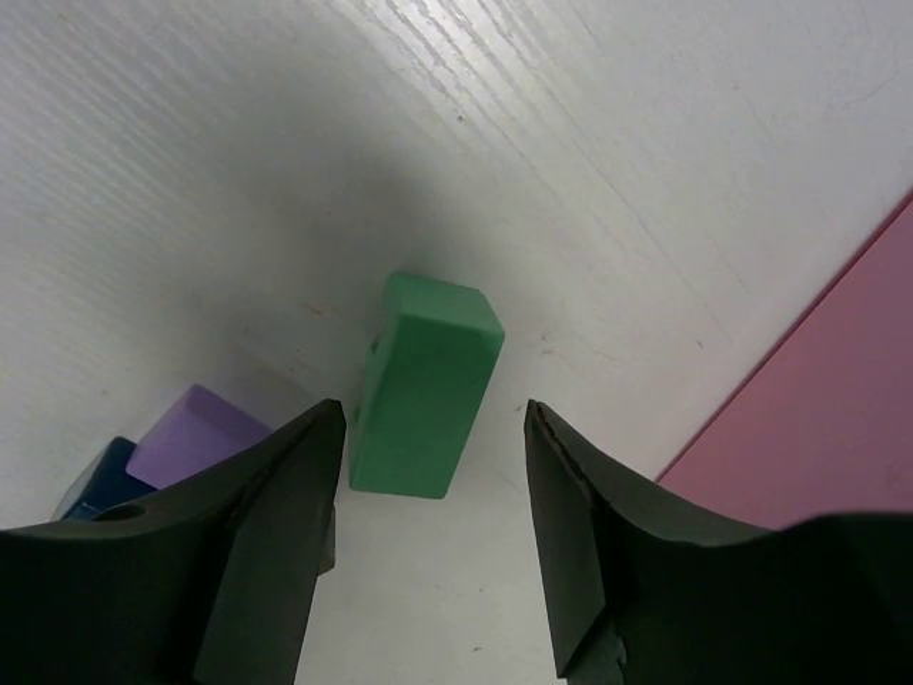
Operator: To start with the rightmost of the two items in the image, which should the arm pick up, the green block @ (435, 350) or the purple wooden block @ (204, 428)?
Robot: The green block.
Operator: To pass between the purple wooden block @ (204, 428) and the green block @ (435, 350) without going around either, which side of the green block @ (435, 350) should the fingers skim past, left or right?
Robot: Left.
